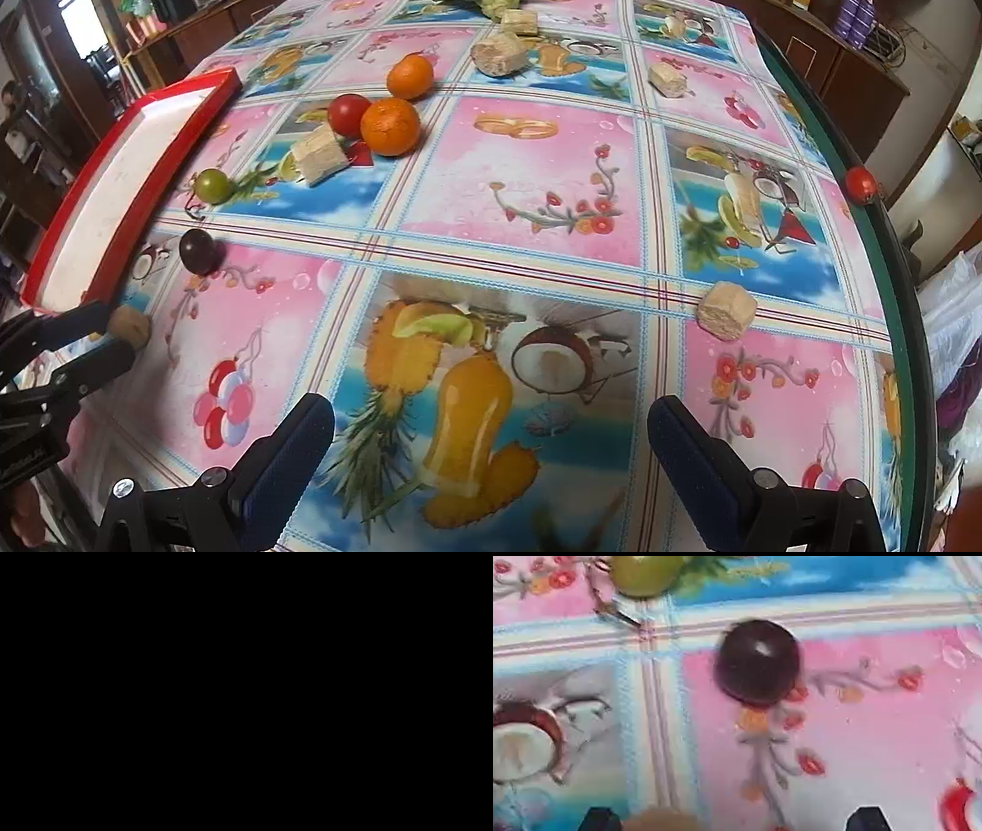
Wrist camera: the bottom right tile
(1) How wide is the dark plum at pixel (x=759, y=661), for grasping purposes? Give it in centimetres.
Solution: Around 2.7 cm.
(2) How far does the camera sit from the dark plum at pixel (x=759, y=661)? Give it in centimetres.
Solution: Around 16.2 cm.
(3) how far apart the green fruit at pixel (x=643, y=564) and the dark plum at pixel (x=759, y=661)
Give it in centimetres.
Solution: Around 6.0 cm.
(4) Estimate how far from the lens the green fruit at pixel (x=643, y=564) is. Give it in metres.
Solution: Around 0.190 m.
